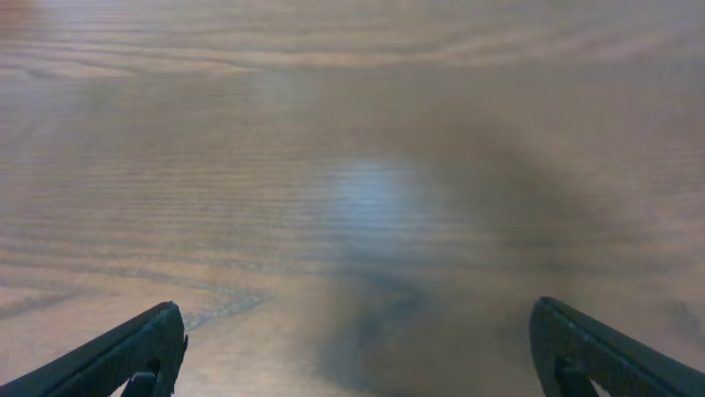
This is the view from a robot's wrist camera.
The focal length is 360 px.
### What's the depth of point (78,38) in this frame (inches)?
approx. 12.4in

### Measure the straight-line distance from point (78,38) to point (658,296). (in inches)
approx. 18.2in

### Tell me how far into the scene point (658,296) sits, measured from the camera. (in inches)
approx. 7.1in

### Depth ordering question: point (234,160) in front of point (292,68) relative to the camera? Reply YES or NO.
YES

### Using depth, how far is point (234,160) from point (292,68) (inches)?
approx. 3.6in

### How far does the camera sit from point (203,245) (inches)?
approx. 8.3in

